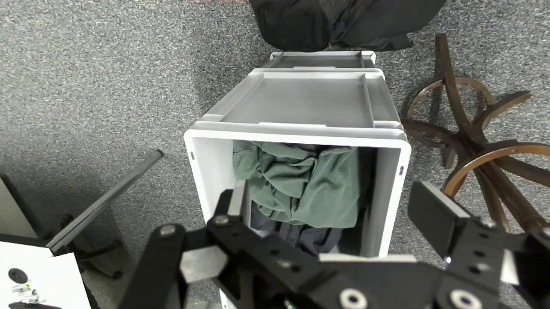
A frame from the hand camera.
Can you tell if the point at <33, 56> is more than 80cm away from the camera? Yes
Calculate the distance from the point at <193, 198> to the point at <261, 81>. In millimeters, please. Roughly 1030mm
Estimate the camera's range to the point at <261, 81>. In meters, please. Roughly 0.842m
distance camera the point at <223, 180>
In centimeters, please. Roughly 70.2cm
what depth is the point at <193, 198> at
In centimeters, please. Roughly 166.7cm
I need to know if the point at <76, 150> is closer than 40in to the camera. No
